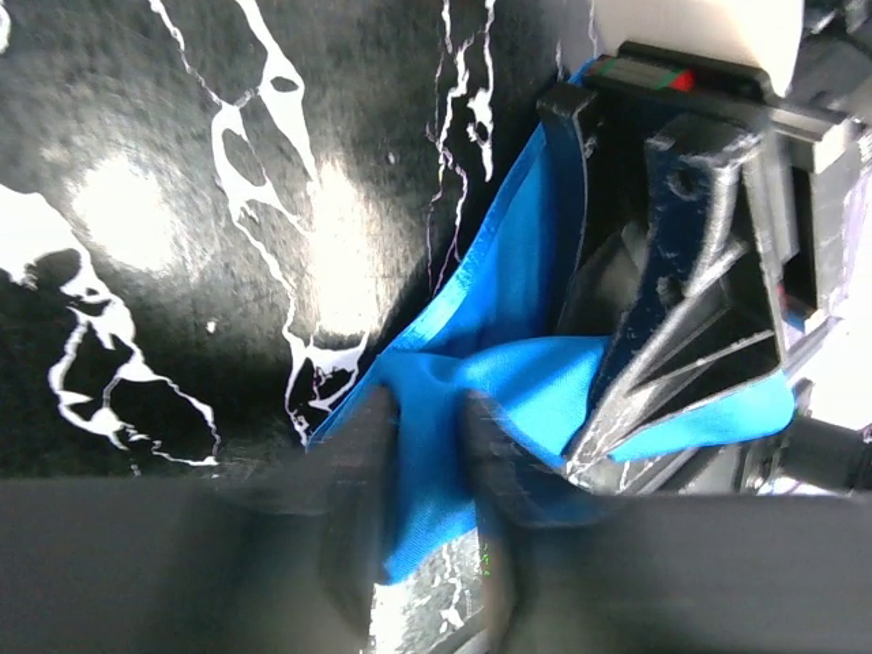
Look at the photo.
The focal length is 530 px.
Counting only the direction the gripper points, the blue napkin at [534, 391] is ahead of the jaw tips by 0.7 centimetres.
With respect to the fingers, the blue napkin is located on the right.
